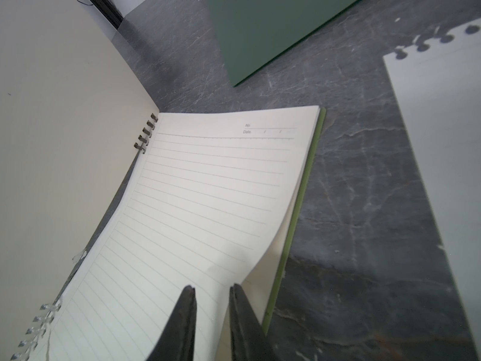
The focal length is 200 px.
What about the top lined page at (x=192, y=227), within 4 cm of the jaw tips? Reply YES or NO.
NO

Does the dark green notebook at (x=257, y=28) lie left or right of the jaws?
The answer is right.

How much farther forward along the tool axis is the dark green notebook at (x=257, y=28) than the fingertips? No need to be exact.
20 cm forward.

